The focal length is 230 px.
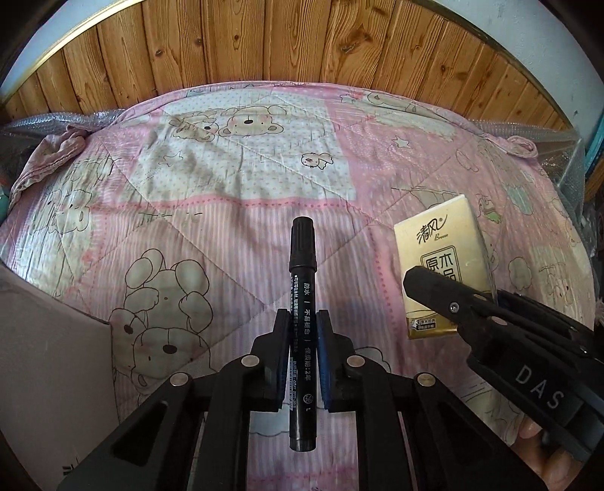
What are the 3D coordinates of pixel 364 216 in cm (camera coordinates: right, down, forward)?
(5.6, -3.6, 20.1)

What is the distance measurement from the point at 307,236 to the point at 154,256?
5.04 inches

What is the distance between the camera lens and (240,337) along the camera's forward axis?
146mm

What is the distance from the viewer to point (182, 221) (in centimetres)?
18.1

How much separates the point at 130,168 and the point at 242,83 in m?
0.211

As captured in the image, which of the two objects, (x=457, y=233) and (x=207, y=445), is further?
(x=457, y=233)

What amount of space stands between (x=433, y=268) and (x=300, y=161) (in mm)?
169

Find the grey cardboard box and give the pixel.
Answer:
(45, 348)

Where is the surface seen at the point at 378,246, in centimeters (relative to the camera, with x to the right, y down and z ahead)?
(6.4, -0.8, 18.8)

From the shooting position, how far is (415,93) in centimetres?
31.0

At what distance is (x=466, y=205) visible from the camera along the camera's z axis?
103mm

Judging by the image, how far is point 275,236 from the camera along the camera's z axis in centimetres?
18.3

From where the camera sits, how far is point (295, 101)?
0.940ft

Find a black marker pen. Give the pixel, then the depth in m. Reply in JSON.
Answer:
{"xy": [302, 302], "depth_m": 0.119}

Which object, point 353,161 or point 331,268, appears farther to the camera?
point 353,161

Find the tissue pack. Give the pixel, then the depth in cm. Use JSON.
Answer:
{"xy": [441, 246], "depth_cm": 11.3}

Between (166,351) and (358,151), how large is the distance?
0.272m

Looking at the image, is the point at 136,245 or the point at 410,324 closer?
the point at 410,324

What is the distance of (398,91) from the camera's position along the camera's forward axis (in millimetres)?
312

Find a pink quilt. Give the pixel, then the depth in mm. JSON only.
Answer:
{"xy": [241, 212], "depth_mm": 191}

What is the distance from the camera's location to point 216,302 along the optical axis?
15.5cm
